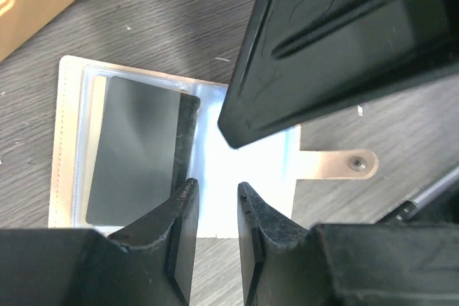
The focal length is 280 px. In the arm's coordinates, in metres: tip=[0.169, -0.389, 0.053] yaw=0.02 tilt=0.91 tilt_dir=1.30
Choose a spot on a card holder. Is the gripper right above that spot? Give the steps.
Card holder: pixel (212, 146)
Where the gripper would land: (197, 180)
Gap right in the picture ≈ 0.008 m
Gap up in the picture ≈ 0.023 m
Picture right, in the arm's axes = (cos(yaw), sin(yaw)) = (cos(0.02), sin(0.02)) = (1.000, 0.020)
Picture up, in the arm's axes = (-sin(yaw), cos(yaw)) = (-0.020, 1.000)
Move = gap right × picture right + gap up × picture up = 0.008 × (1.000, 0.020) + 0.023 × (-0.020, 1.000) = (0.008, 0.023) m
Target = tip + move = (0.169, -0.389) + (0.008, 0.023) = (0.177, -0.366) m
Distance to move = √(0.008² + 0.023²) = 0.024 m
Lined up (within 0.02 m)? 0.024 ≥ 0.02, so no
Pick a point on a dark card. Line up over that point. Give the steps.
Dark card: pixel (132, 153)
Where the gripper would land: (197, 180)
Gap right in the picture ≈ -0.042 m
Gap up in the picture ≈ 0.019 m
Picture right, in the arm's axes = (cos(yaw), sin(yaw)) = (cos(0.02), sin(0.02)) = (1.000, 0.020)
Picture up, in the arm's axes = (-sin(yaw), cos(yaw)) = (-0.020, 1.000)
Move = gap right × picture right + gap up × picture up = -0.042 × (1.000, 0.020) + 0.019 × (-0.020, 1.000) = (-0.042, 0.018) m
Target = tip + move = (0.169, -0.389) + (-0.042, 0.018) = (0.127, -0.371) m
Distance to move = √((-0.042)² + 0.018²) = 0.046 m
Lined up before moving (within 0.02 m)? 0.046 ≥ 0.02, so no
